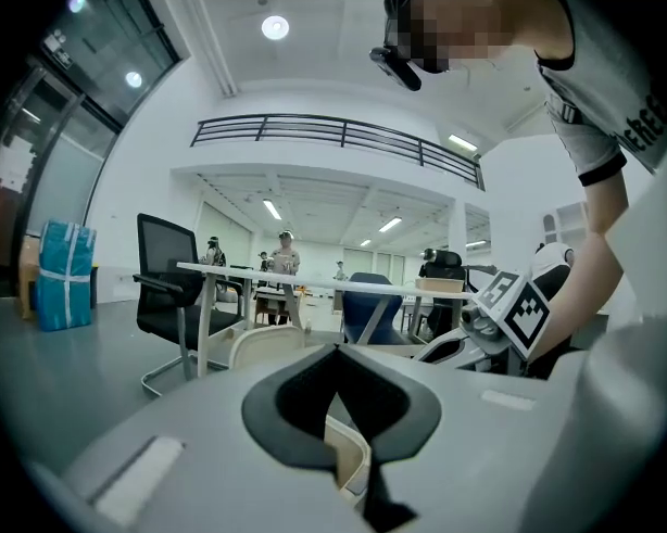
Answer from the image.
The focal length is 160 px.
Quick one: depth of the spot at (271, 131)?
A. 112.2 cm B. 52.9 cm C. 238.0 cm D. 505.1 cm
C
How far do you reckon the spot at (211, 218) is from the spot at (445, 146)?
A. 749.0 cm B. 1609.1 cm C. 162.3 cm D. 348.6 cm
A
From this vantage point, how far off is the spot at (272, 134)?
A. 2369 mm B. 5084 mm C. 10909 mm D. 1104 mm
A
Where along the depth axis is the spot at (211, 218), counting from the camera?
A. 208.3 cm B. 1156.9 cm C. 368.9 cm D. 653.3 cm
C
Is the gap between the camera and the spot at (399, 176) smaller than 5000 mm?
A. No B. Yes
B
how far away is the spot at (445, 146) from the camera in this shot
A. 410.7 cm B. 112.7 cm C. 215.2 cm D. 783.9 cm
A
